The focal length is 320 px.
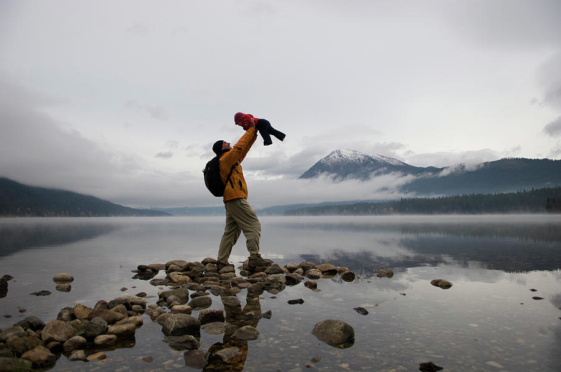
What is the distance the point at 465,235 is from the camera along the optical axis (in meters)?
29.4

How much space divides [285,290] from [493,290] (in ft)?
16.6

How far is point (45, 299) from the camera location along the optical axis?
7223 millimetres

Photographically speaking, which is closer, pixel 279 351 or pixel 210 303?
pixel 279 351

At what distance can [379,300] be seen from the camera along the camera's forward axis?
6.89 meters

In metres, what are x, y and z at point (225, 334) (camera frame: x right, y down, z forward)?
(-0.86, 2.31, 5.00)

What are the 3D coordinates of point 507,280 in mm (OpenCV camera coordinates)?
(6344, 2635, 8992)

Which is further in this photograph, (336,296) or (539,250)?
(539,250)

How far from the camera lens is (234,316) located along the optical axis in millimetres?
5953

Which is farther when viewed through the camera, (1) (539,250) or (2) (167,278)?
(1) (539,250)

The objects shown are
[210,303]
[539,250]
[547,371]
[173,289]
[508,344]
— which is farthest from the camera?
[539,250]

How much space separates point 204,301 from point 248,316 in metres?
1.33

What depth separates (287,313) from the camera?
6027mm

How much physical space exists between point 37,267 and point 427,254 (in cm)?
1674

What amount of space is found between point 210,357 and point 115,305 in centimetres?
325

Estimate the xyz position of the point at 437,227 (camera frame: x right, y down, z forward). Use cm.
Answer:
(2412, 642, 4941)

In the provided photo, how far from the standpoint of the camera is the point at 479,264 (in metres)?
12.0

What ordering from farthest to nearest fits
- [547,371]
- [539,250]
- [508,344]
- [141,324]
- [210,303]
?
[539,250] > [210,303] > [141,324] > [508,344] > [547,371]

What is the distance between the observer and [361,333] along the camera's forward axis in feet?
16.2

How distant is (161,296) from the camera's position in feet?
23.7

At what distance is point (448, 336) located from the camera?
4766 millimetres

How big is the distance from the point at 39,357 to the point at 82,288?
16.8 feet

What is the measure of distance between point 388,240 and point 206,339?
23.2m
